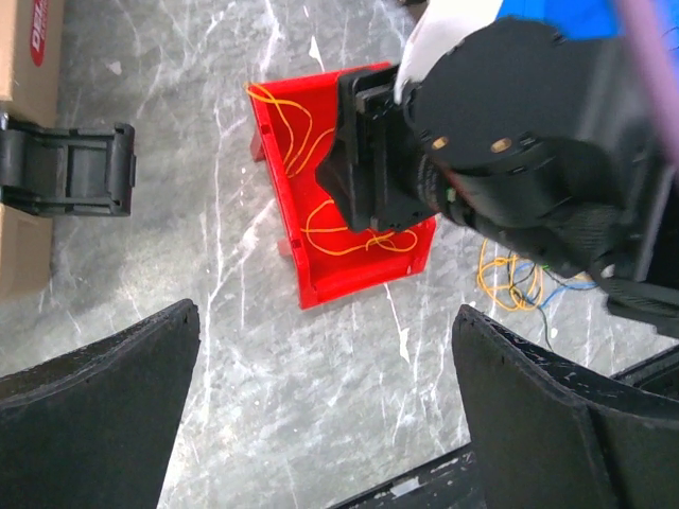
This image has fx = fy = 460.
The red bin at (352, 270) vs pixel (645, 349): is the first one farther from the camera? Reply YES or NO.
NO.
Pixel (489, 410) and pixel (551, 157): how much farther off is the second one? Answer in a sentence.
Pixel (551, 157) sits deeper in the scene than pixel (489, 410), by 0.03 metres.
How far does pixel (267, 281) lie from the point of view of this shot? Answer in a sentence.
Looking through the camera, pixel (267, 281) is about 0.42 metres away.
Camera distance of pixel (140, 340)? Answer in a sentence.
The scene depth at pixel (140, 340) is 0.11 metres.
